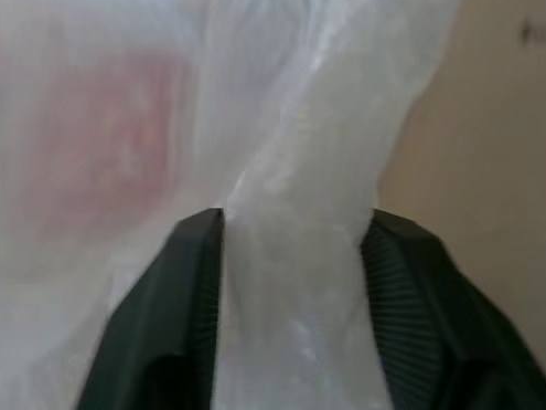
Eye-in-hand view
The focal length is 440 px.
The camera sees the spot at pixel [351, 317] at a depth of 3.4 inches.
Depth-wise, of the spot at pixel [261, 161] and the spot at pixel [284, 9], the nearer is the spot at pixel [261, 161].
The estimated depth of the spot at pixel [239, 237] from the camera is 3.5 inches.
